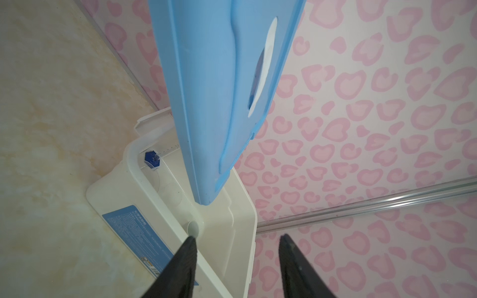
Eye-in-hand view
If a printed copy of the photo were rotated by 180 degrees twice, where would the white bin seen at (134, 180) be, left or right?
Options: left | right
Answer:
left
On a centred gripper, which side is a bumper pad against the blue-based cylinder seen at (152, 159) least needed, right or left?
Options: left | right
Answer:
right
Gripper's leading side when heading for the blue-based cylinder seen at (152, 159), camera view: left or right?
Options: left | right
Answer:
left
